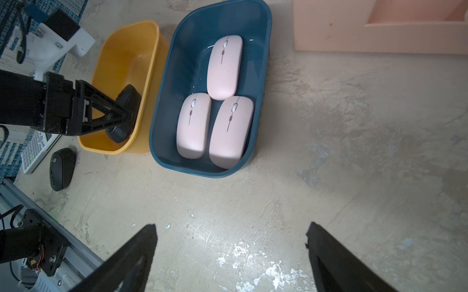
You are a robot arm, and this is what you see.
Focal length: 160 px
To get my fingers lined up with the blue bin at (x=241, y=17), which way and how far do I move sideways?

right: 0.014 metres

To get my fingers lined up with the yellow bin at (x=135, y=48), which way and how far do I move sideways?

left: 0.223 metres

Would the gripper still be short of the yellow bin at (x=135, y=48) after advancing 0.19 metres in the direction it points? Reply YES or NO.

YES

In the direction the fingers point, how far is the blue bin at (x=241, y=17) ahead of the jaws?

0.258 metres

